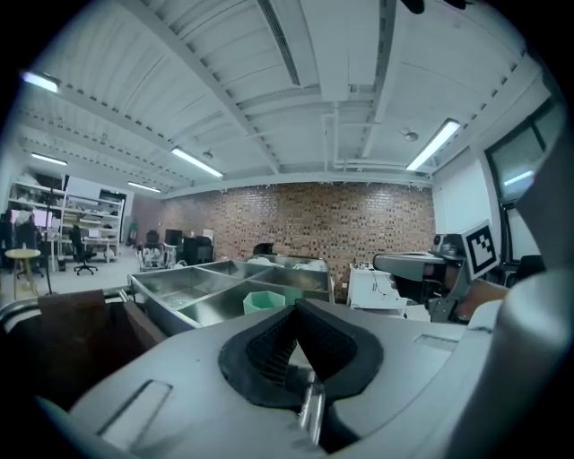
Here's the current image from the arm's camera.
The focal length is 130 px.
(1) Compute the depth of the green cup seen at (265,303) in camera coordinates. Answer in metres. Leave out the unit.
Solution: 0.224
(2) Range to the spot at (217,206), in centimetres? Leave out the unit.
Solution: 319.1
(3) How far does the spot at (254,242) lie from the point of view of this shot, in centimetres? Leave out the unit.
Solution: 285.6
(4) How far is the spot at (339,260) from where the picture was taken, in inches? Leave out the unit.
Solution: 95.6
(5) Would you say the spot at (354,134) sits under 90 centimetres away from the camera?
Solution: No
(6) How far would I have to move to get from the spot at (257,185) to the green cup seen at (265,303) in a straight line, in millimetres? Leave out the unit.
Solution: 3034
